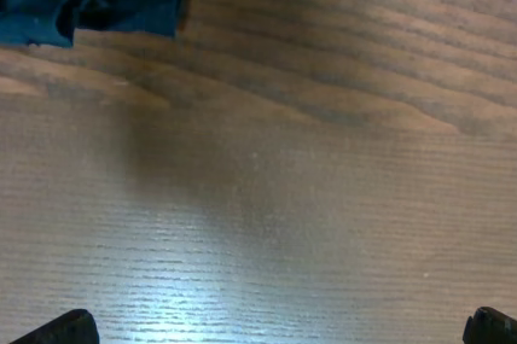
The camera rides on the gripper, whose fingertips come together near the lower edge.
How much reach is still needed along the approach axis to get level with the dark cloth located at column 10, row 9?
Approx. 0.068 metres.
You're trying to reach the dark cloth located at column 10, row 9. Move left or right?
Left.
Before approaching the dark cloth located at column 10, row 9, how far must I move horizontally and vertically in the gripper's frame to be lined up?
0.088 metres left; 0.070 metres up.
